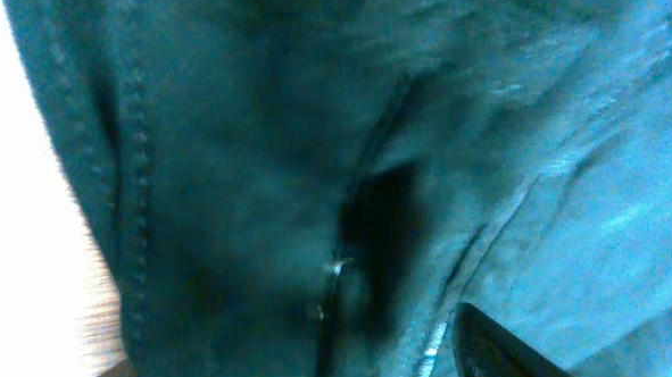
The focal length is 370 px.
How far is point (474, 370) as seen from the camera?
0.08 m

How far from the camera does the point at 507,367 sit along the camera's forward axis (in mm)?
66

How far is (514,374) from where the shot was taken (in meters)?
0.06

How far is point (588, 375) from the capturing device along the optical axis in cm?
23.1

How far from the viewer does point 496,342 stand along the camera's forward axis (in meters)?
0.07
